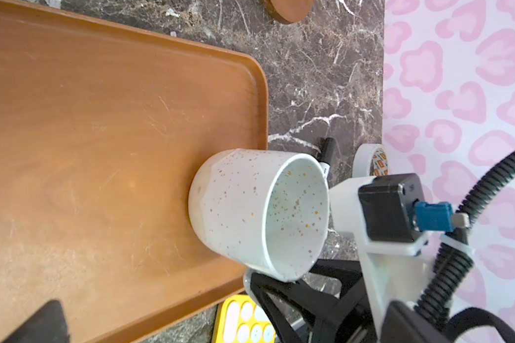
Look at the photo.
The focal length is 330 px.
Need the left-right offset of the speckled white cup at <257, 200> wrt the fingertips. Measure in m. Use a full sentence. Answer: Lining my fingers up with the speckled white cup at <257, 200> takes a sideways move of 0.028 m right.
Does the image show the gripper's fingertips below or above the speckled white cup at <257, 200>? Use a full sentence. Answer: In the image, the gripper's fingertips are below the speckled white cup at <257, 200>.
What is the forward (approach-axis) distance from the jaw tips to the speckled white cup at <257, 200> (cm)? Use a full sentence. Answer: Projected onto the approach axis, the distance from the fingertips to the speckled white cup at <257, 200> comes to 12.9 cm.
